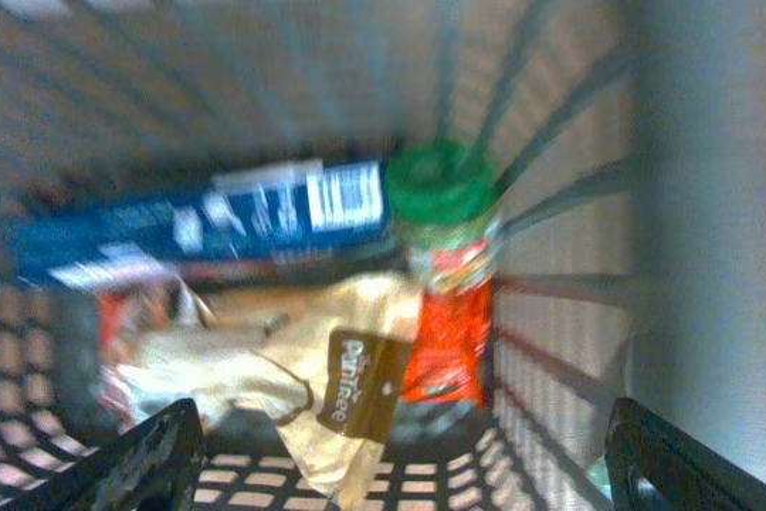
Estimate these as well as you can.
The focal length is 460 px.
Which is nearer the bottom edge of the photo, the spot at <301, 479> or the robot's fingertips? The spot at <301, 479> is closer to the bottom edge than the robot's fingertips.
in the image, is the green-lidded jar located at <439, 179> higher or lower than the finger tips In the image, the green-lidded jar located at <439, 179> appears higher than the finger tips.
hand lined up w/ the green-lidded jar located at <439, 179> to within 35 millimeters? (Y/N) Y.
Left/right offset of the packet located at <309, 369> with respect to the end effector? Roughly 65 millimeters left.
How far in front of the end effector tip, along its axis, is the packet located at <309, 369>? 169 millimeters from the fingertips.
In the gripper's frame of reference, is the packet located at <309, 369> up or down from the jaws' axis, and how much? You'd move 122 millimeters down.
